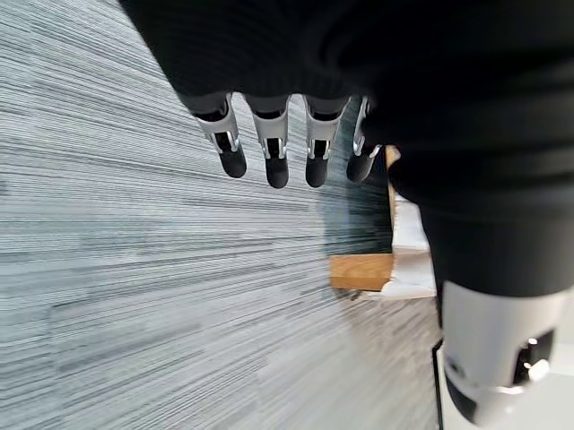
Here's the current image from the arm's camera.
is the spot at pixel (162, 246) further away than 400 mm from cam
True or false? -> true
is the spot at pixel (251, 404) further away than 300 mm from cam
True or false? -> true
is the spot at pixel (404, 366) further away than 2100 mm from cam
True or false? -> false
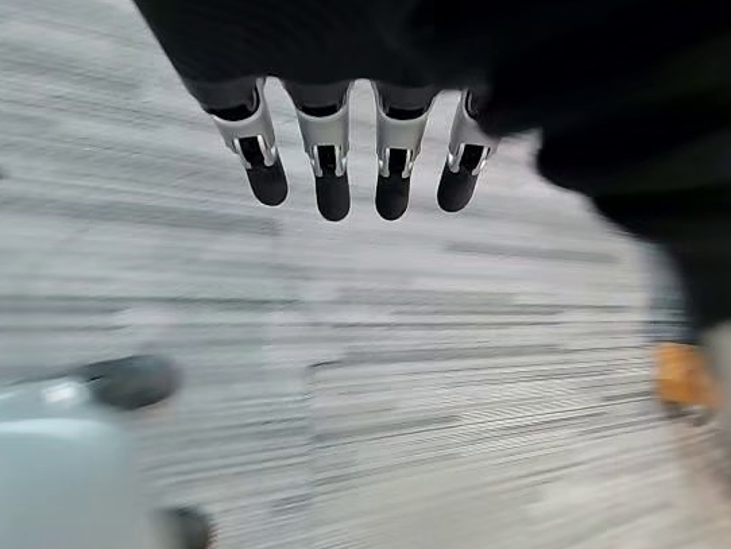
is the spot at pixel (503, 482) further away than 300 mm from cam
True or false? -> true
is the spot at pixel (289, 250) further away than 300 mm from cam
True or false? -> true
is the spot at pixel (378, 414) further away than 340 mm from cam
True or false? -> true
